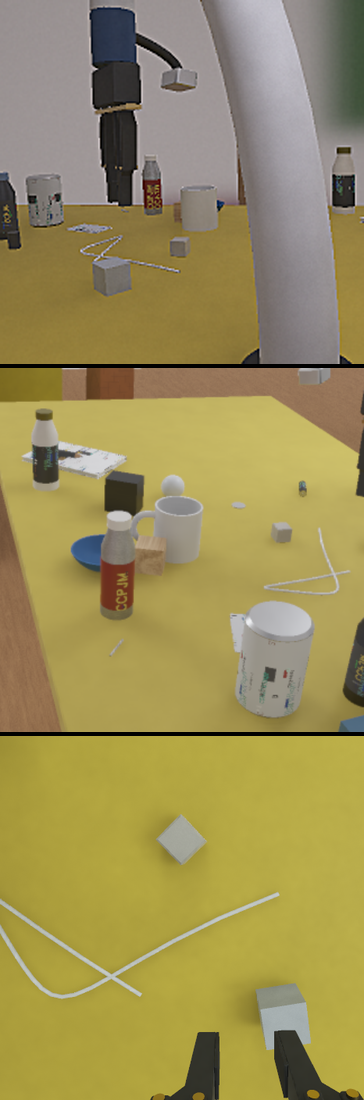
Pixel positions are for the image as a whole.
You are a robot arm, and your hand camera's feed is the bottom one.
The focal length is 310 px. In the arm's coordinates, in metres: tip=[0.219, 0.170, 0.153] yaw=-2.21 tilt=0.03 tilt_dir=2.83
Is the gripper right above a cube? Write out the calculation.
Cube: at (283, 1012)
Going straight down, the gripper lands at: (237, 972)
Error right in the image ≈ 0.033 m
Error up in the image ≈ -0.019 m
Image right, in the arm's axes = (cos(yaw), sin(yaw)) = (cos(-2.21), sin(-2.21)) = (-0.597, -0.803)
Image up, in the arm's axes = (-sin(yaw), cos(yaw)) = (0.803, -0.597)
Move = error right × image right + error up × image up = 0.033 × (-0.597, -0.803) + (-0.019) × (0.803, -0.597) = (-0.035, -0.015) m
Goal = tip + move = (0.219, 0.170) + (-0.035, -0.015) = (0.184, 0.155) m
Distance to move = √((-0.035)² + (-0.015)²) = 0.038 m
Lined up (within 0.02 m)? 0.038 ≥ 0.02, so no
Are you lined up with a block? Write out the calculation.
Block: at (181, 840)
Going straight down, the gripper lands at: (237, 972)
Error right in the image ≈ -0.040 m
Error up in the image ≈ 0.112 m
Image right, in the arm's axes = (cos(yaw), sin(yaw)) = (cos(-2.21), sin(-2.21)) = (-0.597, -0.803)
Image up, in the arm's axes = (-sin(yaw), cos(yaw)) = (0.803, -0.597)
Move = error right × image right + error up × image up = -0.040 × (-0.597, -0.803) + 0.112 × (0.803, -0.597) = (0.114, -0.035) m
Goal = tip + move = (0.219, 0.170) + (0.114, -0.035) = (0.333, 0.135) m
Distance to move = √(0.114² + (-0.035)²) = 0.119 m
Lined up (within 0.02 m)? 0.119 ≥ 0.02, so no
